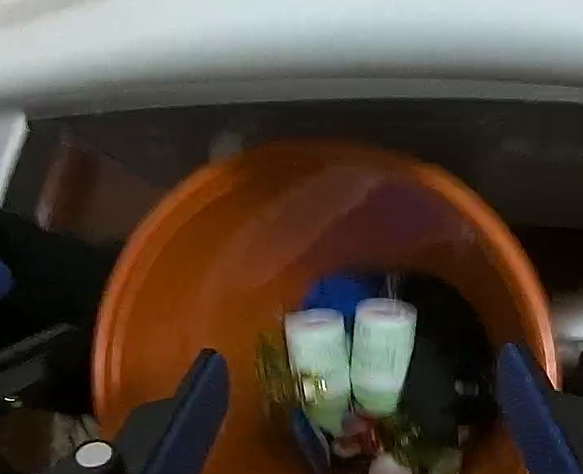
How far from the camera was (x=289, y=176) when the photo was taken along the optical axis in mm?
275

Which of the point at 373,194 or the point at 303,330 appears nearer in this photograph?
the point at 373,194

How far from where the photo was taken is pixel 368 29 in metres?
0.162

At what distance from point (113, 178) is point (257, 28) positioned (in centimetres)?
59.6

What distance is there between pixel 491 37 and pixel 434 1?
0.026m

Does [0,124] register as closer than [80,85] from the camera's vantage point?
No

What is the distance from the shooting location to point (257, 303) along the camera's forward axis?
15.50 inches

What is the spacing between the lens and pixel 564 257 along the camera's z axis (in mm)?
424

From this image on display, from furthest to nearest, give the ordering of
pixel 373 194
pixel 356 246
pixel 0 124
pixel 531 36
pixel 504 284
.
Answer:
pixel 0 124 → pixel 356 246 → pixel 373 194 → pixel 504 284 → pixel 531 36

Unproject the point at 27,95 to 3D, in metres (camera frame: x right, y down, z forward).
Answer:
(-0.148, -0.076, 0.240)

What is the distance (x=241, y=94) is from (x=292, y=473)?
0.305 metres

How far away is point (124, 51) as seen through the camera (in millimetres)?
207

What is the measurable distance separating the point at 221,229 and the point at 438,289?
0.564 ft

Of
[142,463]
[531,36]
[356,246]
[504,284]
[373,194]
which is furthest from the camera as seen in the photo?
[356,246]

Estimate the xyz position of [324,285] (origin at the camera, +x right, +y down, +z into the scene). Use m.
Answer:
(0.028, 0.042, 0.424)

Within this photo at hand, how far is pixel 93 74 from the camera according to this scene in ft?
0.707

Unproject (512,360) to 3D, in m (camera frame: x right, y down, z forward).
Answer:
(0.050, 0.029, 0.104)

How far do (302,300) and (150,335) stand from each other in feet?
0.544

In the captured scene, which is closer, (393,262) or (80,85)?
(80,85)

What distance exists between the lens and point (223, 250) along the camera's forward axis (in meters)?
0.327

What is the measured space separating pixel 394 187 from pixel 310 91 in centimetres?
8.6

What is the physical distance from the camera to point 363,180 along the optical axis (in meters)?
0.260

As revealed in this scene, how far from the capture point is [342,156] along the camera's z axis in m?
0.241
